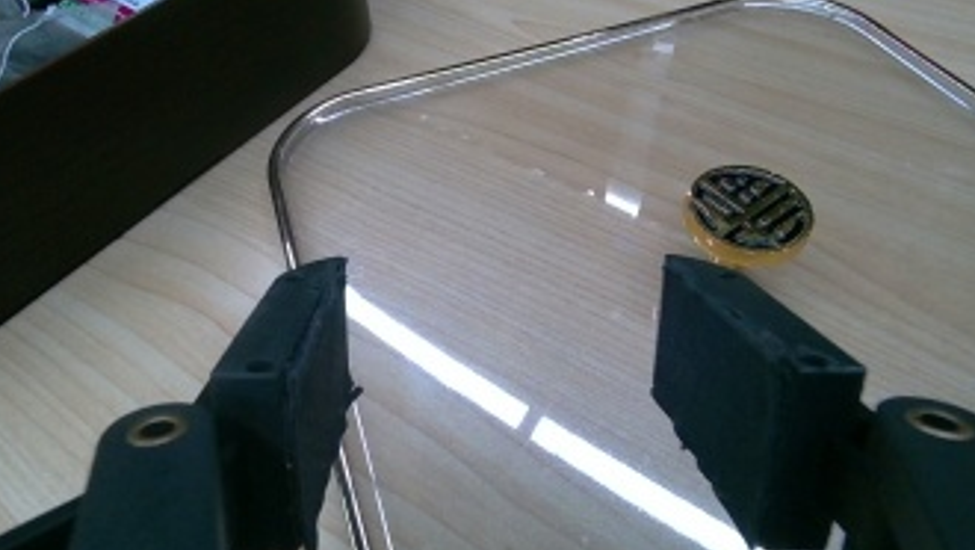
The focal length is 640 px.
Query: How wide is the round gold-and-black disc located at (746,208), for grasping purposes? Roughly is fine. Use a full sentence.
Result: Edge to edge, the round gold-and-black disc located at (746,208) spans 3cm.
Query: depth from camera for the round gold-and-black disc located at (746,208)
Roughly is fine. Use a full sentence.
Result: Relative to the camera, the round gold-and-black disc located at (746,208) sits at a depth of 17cm.
